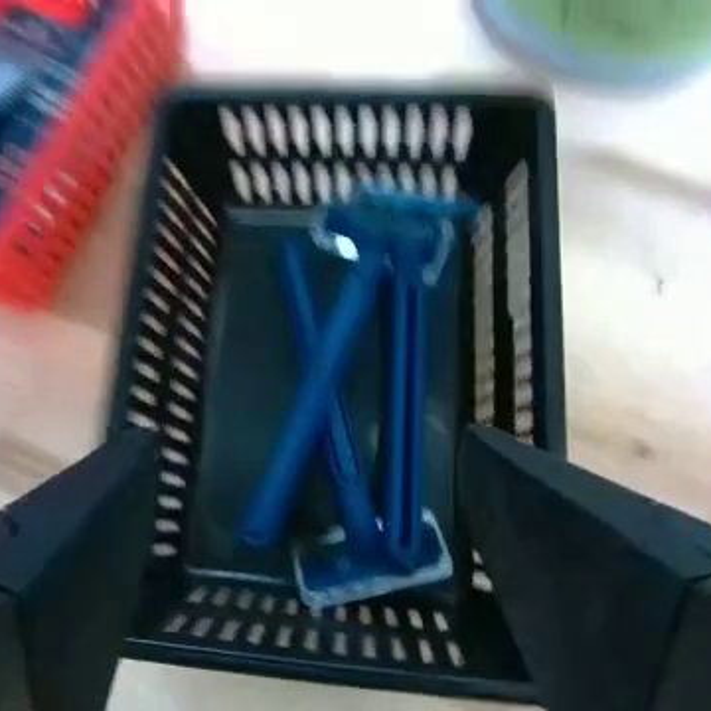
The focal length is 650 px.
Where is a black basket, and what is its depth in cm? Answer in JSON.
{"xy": [261, 151], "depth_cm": 20.5}
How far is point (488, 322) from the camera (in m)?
0.19
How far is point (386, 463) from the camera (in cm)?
19.3
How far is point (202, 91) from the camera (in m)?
0.19
